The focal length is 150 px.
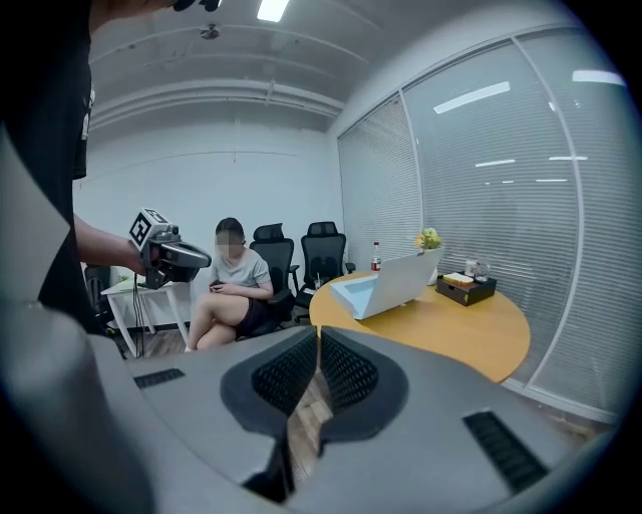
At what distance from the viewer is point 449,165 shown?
80.9 centimetres

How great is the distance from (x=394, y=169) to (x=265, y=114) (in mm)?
1986

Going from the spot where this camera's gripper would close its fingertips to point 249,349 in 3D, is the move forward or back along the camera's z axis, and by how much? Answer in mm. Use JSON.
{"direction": "back", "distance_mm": 42}

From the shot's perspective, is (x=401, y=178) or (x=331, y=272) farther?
(x=331, y=272)

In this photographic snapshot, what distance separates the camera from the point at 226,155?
1539 mm

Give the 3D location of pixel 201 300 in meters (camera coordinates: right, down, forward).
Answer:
(-0.715, 0.290, 0.724)

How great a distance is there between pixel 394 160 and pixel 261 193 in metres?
1.581

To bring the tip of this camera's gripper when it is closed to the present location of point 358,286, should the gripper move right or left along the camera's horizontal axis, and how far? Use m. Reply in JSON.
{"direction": "right", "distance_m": 0.188}

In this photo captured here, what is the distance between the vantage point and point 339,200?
80.97 inches

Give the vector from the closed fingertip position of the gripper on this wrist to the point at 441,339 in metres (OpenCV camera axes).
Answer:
(0.366, 0.215, 0.242)

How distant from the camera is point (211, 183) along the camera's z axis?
4.938 ft

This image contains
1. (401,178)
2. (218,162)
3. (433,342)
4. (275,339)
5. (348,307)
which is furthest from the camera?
(218,162)

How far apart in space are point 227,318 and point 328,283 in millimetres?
674

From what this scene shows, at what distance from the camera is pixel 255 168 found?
1.731 metres

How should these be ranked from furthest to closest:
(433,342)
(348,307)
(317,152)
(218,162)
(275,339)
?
1. (317,152)
2. (218,162)
3. (348,307)
4. (433,342)
5. (275,339)

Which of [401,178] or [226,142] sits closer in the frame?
[401,178]

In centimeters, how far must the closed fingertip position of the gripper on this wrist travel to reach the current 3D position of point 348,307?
49.9

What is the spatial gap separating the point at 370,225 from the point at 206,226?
6.329 ft

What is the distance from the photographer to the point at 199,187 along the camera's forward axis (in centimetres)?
144.2

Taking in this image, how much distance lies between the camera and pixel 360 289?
0.755 meters

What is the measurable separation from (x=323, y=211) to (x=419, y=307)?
74.23 inches

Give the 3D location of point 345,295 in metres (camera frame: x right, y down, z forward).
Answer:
(0.092, 0.181, 0.598)

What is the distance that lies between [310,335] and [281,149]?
2377 mm

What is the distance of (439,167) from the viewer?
880mm

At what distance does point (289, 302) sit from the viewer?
1.224 m

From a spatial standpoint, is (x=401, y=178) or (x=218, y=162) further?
(x=218, y=162)

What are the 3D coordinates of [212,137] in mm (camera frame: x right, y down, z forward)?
(-1431, -1476, 1411)
